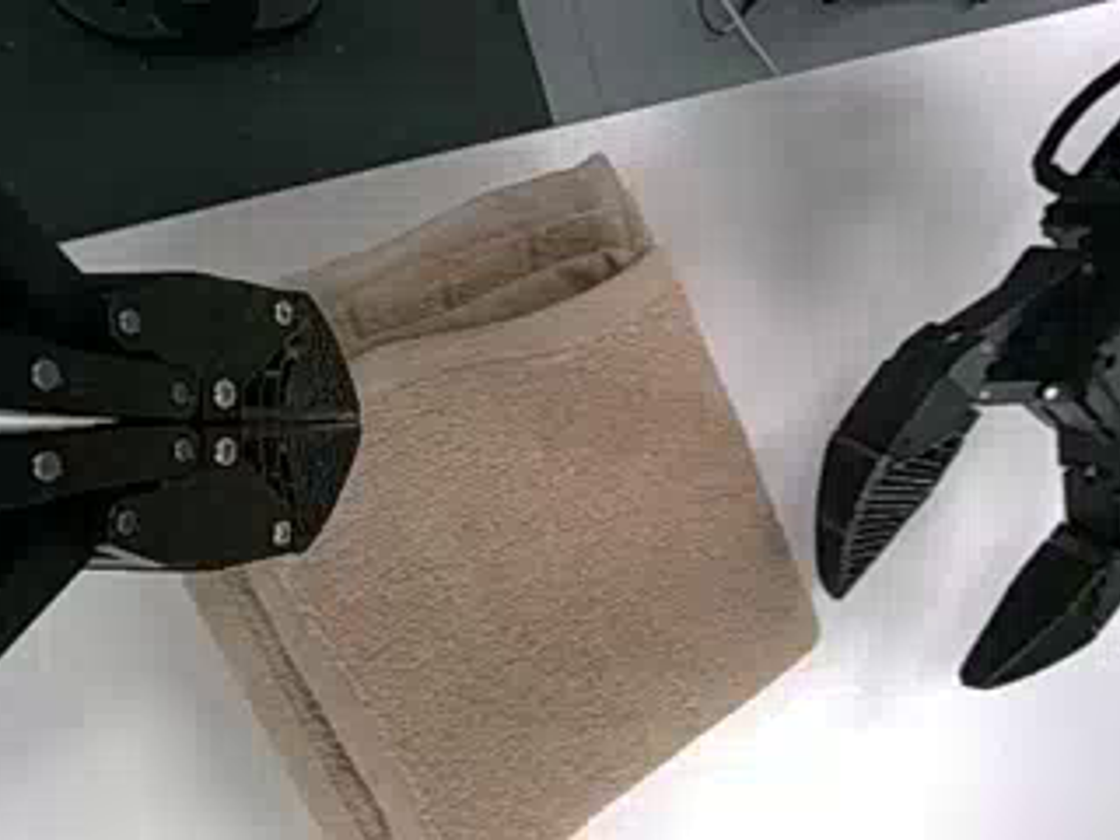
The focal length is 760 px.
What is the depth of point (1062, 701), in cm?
41.7
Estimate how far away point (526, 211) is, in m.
0.255
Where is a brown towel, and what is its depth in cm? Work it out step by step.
Position in the image: (537, 610)
Endpoints: (225, 647), (735, 425)
Apparent span = √((735 - 225)² + (647 - 425)²) = 556 px
Real span ≈ 17.9 cm
Distance = focal length · real span / apparent span = 760 · 17.9 / 556 = 24.5 cm
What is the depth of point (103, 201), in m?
0.617
